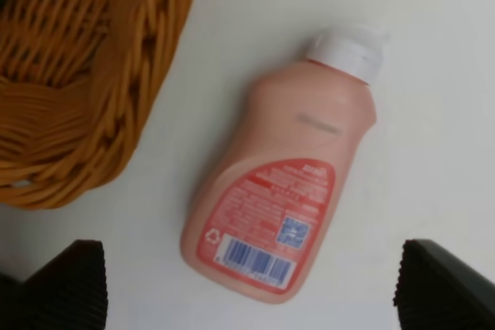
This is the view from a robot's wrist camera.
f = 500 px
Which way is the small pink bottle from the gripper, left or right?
Right, I think.
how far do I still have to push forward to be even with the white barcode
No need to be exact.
Around 0.05 metres forward.
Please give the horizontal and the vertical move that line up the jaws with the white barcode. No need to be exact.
0.00 metres right and 0.04 metres down.
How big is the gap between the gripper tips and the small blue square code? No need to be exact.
The fingertips are 0.06 metres from the small blue square code.
